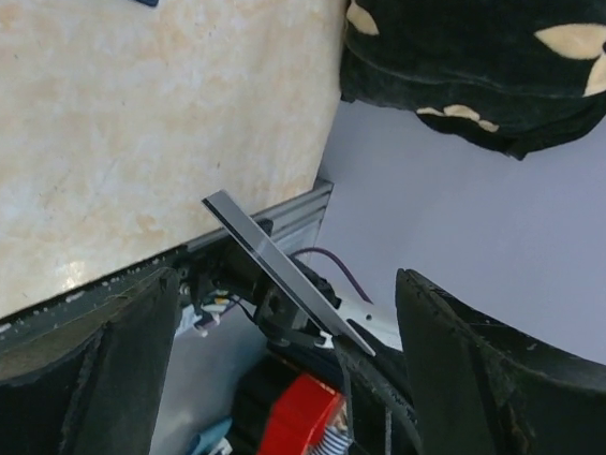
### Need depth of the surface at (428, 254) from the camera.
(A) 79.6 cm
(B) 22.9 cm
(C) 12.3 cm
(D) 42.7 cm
A

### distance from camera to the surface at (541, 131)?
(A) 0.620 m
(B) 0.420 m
A

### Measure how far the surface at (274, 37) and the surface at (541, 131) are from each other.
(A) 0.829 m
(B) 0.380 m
B

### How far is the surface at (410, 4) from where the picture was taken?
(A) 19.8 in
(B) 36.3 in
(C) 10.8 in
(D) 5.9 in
A

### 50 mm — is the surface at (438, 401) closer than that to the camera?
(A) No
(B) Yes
A

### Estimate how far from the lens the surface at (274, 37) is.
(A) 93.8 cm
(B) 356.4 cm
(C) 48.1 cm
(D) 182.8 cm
C

